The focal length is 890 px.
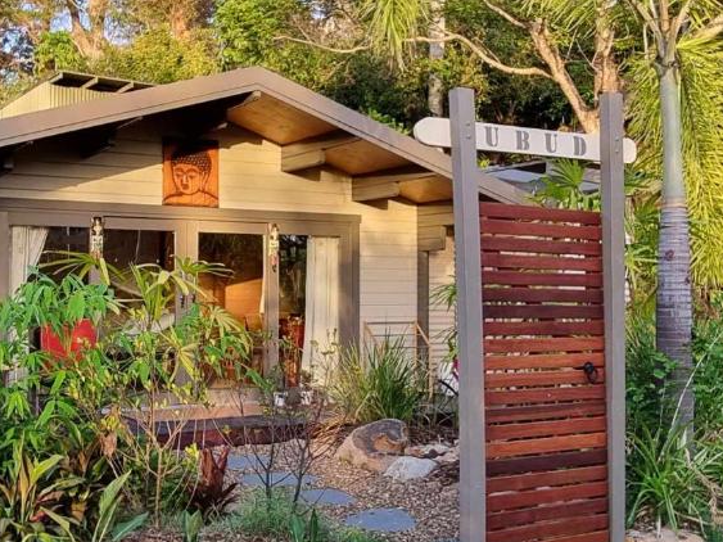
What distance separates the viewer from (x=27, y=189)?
7.38 m

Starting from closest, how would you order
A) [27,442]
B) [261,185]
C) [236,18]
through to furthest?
[27,442] < [261,185] < [236,18]

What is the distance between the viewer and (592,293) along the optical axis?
175 inches

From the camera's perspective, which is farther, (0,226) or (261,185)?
(261,185)

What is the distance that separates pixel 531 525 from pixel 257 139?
211 inches

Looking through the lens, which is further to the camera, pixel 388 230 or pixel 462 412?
pixel 388 230

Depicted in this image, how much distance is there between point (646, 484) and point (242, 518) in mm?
2079

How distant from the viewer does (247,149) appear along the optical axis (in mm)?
8517

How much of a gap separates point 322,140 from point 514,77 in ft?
36.4

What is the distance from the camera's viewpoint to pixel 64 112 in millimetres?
6436

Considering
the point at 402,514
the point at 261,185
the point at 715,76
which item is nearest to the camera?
the point at 402,514

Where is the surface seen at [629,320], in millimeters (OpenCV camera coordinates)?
(1941, 358, 6592)

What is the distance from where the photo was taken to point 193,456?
14.1ft

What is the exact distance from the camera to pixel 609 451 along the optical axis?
4.39 m

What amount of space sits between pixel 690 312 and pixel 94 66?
17589 mm

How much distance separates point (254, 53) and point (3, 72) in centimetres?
1170

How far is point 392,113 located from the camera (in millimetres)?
18585

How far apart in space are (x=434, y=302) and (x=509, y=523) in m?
5.76

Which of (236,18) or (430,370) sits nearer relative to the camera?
(430,370)

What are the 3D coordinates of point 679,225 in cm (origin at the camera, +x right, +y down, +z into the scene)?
(184, -27, 529)

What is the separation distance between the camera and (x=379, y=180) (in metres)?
8.89

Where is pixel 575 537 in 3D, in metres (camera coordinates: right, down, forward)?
(1.00, 1.25, 4.24)

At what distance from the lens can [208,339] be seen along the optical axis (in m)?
4.37
